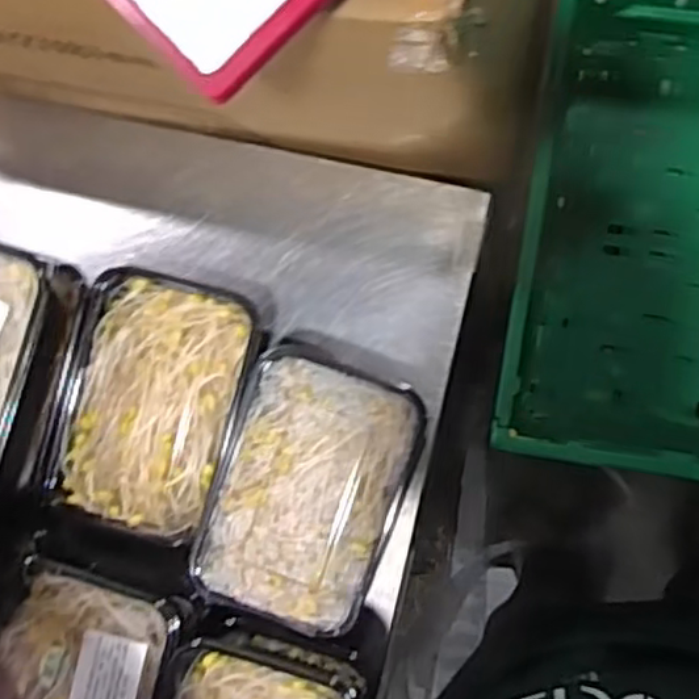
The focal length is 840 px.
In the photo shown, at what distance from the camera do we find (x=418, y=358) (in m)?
0.612

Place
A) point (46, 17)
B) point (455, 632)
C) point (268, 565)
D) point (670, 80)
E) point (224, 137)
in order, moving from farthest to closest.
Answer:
point (455, 632) > point (670, 80) > point (224, 137) > point (268, 565) > point (46, 17)

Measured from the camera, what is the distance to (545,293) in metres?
0.797

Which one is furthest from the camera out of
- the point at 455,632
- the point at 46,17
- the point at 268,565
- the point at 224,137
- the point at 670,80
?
the point at 455,632

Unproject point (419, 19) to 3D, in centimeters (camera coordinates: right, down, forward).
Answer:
(3.4, -15.2, 39.7)

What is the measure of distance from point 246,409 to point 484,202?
0.229 meters

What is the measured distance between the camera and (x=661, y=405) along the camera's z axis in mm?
775

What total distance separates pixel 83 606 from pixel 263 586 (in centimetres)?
11.2

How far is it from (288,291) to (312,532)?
0.187 metres

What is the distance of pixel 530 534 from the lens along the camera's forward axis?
1358mm

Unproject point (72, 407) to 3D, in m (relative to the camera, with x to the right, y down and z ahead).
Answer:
(-0.190, 0.042, 0.606)

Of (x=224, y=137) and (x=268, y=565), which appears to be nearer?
(x=268, y=565)

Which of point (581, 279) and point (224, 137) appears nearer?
point (224, 137)

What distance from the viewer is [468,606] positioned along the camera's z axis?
124.2cm

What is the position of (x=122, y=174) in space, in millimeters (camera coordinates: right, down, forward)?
(-173, -135, 683)

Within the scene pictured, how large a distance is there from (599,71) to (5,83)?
1.671 ft

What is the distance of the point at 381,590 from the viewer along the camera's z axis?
0.614 meters

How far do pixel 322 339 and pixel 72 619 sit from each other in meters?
0.253

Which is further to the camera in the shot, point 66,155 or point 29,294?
point 66,155

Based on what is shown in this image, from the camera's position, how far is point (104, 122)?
0.683 metres

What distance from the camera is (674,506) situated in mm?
1276

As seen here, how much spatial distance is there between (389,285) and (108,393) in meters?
0.213

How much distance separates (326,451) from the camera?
1.849 ft
